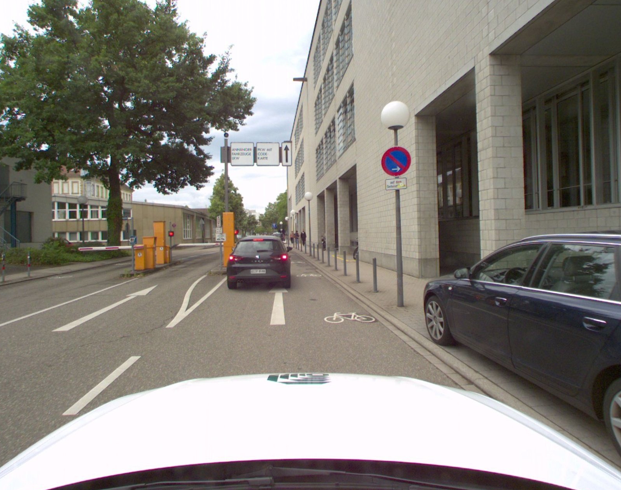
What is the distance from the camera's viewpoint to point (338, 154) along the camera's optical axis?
23362 mm

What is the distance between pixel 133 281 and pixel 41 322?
19.0 ft

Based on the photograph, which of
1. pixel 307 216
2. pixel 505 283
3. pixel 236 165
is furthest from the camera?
pixel 307 216

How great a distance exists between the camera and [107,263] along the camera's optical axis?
20.7 m

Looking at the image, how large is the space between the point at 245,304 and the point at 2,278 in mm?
11505

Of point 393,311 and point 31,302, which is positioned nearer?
point 393,311

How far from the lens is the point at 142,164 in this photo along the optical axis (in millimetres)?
28997

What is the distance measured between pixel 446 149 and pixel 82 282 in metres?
14.8

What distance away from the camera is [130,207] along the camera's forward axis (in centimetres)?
4225

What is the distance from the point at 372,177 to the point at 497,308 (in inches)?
499

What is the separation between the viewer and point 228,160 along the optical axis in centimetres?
1656

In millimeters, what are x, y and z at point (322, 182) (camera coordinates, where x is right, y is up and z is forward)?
(884, 5019, 30360)

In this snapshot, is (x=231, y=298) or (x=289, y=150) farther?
(x=289, y=150)

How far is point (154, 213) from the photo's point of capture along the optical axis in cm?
4255

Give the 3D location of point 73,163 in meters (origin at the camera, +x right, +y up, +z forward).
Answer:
(-13.10, 4.42, 19.88)

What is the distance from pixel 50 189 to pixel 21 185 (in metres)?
3.54

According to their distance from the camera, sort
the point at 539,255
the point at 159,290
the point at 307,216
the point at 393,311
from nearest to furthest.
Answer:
the point at 539,255, the point at 393,311, the point at 159,290, the point at 307,216

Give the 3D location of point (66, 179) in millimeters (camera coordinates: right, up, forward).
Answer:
(-13205, 3477, 19520)

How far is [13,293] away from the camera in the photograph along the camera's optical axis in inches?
400

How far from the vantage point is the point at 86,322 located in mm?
6416

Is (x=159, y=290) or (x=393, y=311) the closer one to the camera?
(x=393, y=311)

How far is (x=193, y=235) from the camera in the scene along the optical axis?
50.6m

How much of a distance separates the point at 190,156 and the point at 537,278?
2747cm
